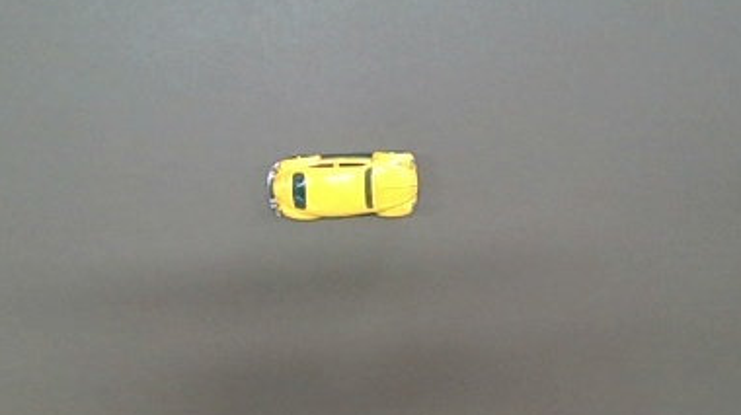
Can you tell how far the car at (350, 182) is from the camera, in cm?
53.2
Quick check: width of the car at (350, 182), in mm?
45
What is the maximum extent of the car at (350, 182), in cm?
10.8
